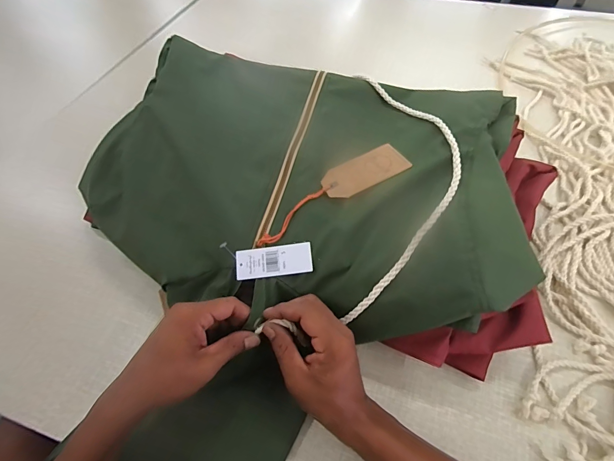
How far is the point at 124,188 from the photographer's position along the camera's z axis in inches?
17.21

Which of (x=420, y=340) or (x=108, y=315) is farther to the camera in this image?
(x=108, y=315)

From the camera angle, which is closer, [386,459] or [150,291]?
[386,459]

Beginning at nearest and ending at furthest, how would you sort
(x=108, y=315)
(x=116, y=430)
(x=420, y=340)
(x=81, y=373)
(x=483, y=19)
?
(x=116, y=430) → (x=420, y=340) → (x=81, y=373) → (x=108, y=315) → (x=483, y=19)

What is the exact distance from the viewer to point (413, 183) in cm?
37.5

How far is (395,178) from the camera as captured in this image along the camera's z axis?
38.8 cm

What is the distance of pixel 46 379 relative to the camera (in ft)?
1.318

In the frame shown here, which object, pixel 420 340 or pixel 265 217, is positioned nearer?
pixel 420 340

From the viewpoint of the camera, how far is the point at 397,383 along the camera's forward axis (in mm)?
378

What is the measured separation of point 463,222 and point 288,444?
27.9 centimetres

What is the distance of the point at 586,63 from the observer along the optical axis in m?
0.687

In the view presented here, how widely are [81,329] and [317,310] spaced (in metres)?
0.311

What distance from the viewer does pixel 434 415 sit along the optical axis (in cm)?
35.9

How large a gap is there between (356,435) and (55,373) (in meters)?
0.346

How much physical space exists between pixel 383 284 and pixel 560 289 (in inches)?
10.36

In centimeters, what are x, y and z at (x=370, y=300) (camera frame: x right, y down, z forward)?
(6.4, 7.0, 34.1)

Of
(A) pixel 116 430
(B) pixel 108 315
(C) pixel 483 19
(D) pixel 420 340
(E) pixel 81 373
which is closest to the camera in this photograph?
(A) pixel 116 430

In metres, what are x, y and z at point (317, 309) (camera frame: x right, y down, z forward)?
(0.011, 0.076, 0.333)

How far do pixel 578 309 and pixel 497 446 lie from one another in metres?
0.191

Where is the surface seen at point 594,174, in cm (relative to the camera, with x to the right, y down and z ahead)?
(44.3, -8.7, 51.8)

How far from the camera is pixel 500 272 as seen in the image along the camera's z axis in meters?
0.301

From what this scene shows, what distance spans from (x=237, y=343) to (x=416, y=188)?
0.244 metres

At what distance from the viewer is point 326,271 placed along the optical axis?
0.364 m
